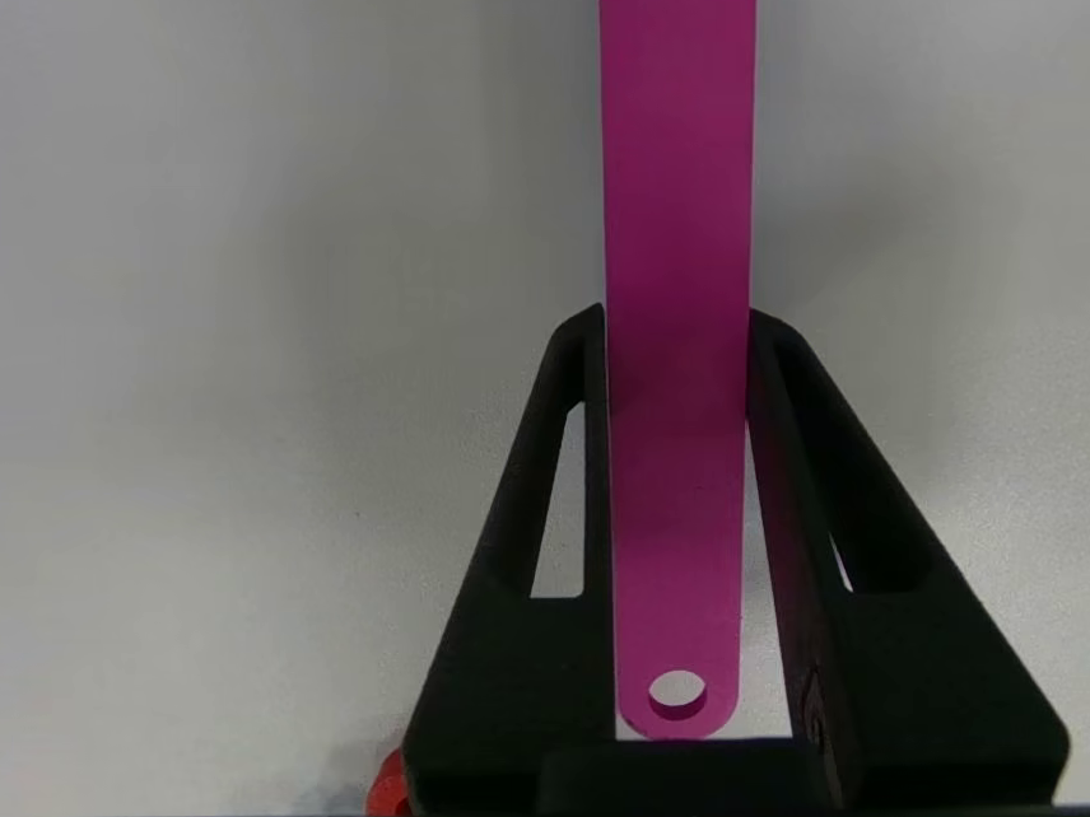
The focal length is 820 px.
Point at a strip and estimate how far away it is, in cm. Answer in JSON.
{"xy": [676, 238], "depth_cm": 10.7}
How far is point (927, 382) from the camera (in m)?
0.134
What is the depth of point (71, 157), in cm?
12.9
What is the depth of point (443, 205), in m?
0.129
